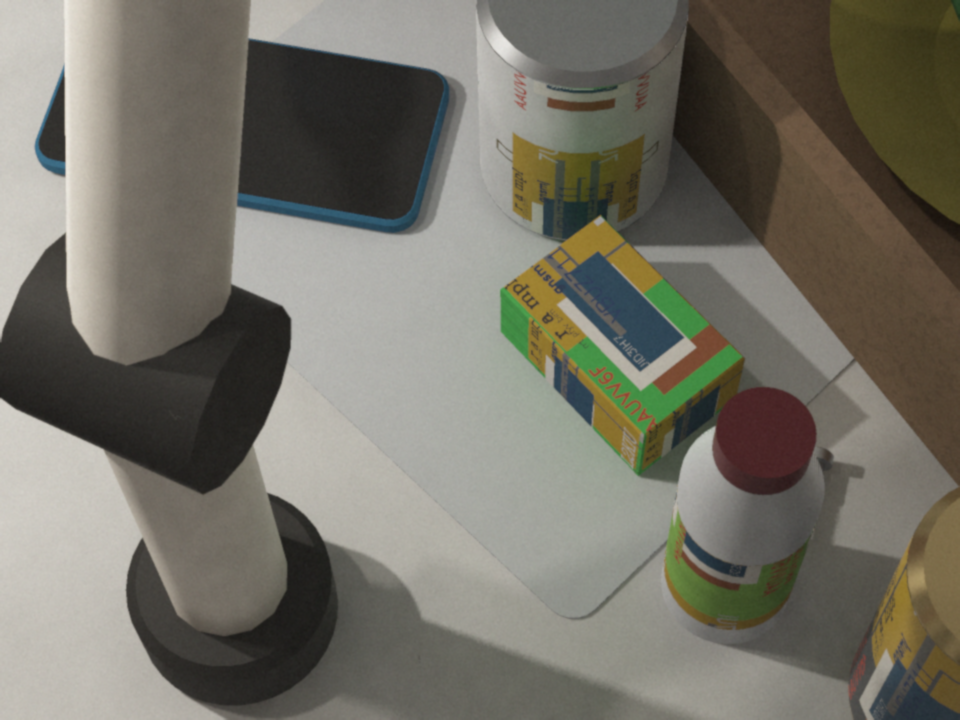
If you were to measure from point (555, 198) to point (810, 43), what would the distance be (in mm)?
143

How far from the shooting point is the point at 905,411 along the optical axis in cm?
72.2

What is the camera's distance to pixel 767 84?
2.314ft

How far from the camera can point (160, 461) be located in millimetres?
502

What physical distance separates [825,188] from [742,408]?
12.9 centimetres

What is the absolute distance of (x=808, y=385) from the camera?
0.734m

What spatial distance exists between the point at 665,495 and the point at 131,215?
307 millimetres

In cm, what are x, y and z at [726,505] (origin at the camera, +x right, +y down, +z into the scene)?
(7.5, 4.5, 60.2)

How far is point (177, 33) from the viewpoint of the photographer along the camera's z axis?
1.394 ft

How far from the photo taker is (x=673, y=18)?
2.218ft

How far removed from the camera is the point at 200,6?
42.3 centimetres

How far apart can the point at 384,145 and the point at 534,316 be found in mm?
111

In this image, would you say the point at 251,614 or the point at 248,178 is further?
the point at 248,178

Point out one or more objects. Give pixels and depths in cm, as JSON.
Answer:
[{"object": "box", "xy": [620, 344], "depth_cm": 70.4}, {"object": "can", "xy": [577, 107], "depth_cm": 67.9}]

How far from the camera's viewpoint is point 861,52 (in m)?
0.776

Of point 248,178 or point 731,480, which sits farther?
point 248,178

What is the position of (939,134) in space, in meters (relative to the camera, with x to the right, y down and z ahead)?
(0.180, -0.088, 0.770)

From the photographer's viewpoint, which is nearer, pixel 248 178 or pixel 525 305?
pixel 525 305
